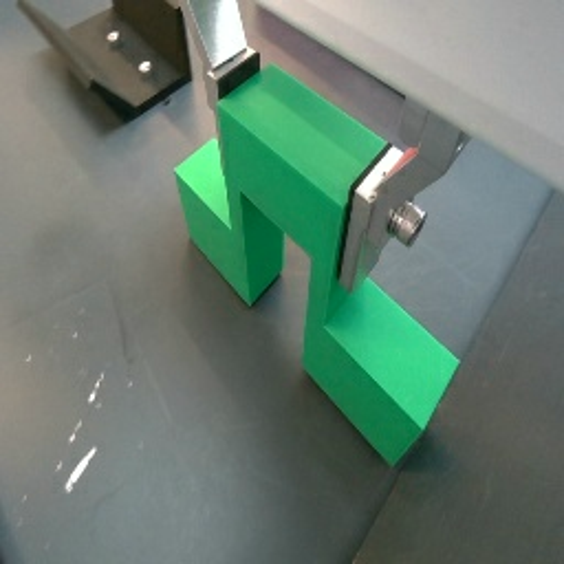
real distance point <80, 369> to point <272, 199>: 138 millimeters
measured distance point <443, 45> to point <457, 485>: 138 millimeters
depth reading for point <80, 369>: 193 millimeters
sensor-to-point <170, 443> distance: 178 millimeters
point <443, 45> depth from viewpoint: 64 millimeters
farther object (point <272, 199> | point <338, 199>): point <272, 199>
